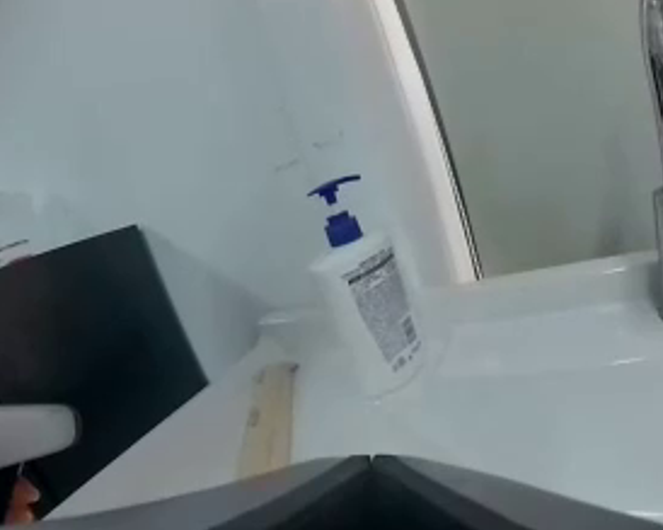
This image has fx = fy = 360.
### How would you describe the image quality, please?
The image is somewhat soft and blurry, so the small print on the label can't be read clearly.

### Check whether the distance from the camera to the spot at pixel [73, 98] is below 100 cm. True or false?
true

### Depth to the spot at pixel [117, 298], please.
roughly 62.5 cm

### Please compare the spot at pixel [298, 393] and the large pump bottle at [361, 291] and say which is nearer to the camera.
the large pump bottle at [361, 291]

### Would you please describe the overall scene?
The view shows a white, glossy counter or sink area beside a pale wall, with a mirror-like panel and part of a shiny metal fixture on the right. A white bottle with a blue pump top stands near the middle, with a flat beige item beside it. On the left there is a dark panel with a rounded white object in front of it, and part of a person's hand is visible at the lower left.

### how far away is the spot at pixel [565, 451] from the camera in this shot
roughly 18.0 cm

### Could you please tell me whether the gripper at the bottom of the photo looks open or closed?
The gripper looks closed, as its two dark tips meet near the bottom centre of the view.

